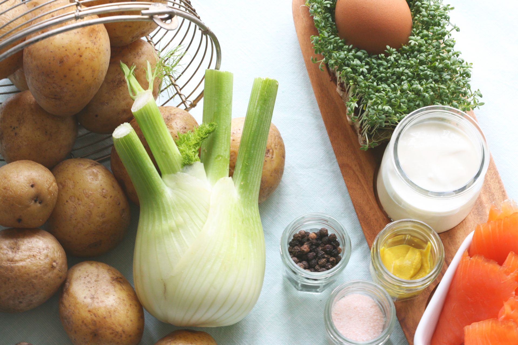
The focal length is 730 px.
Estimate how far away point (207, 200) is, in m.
0.47
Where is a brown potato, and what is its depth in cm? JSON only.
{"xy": [67, 65], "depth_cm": 44.7}
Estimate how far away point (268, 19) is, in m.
0.58
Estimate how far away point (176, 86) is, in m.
0.56
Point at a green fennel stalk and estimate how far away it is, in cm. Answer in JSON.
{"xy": [198, 207], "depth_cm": 46.7}
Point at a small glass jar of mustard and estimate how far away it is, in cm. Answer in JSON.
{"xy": [406, 258], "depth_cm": 49.6}
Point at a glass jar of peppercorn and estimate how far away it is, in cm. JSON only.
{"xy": [314, 251], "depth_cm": 51.0}
